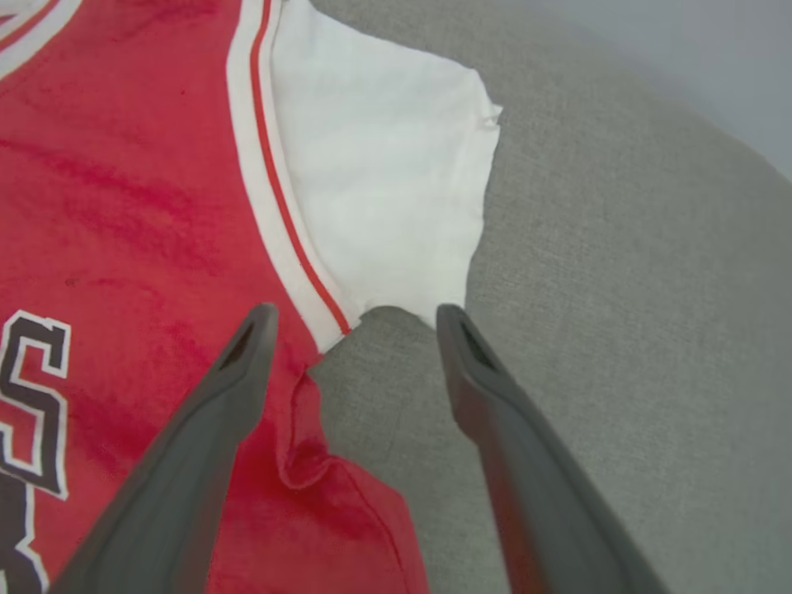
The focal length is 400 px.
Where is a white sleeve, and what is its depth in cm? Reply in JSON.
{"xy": [388, 112], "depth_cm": 18.0}
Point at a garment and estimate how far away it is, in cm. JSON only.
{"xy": [66, 223], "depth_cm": 14.6}
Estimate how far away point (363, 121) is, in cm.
17.7
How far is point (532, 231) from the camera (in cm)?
19.9
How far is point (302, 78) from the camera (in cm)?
17.2
